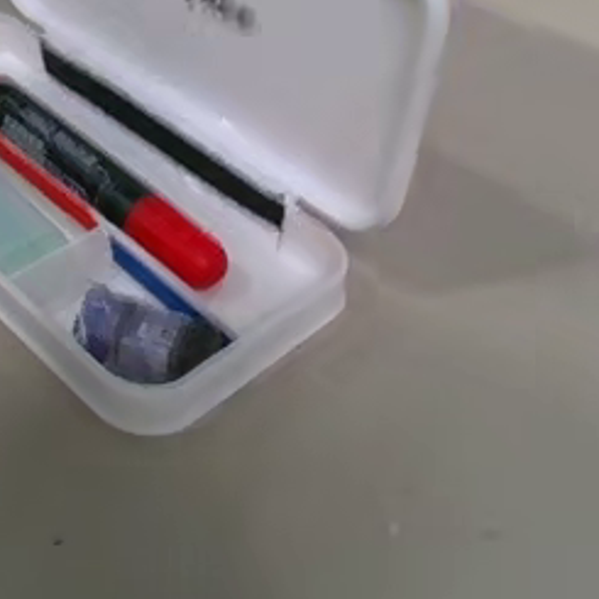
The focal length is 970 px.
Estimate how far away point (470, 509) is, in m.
0.23
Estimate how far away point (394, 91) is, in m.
0.27
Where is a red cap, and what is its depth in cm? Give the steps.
Location: (155, 223)
Edges: (136, 207), (222, 279)
Span in the image = √((222 − 136)² + (279 − 207)²) = 112 px
True span ≈ 3.6 cm
Distance = focal length × true span / span in the image = 970 × 3.6 / 112 = 31.2 cm
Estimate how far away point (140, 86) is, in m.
0.35
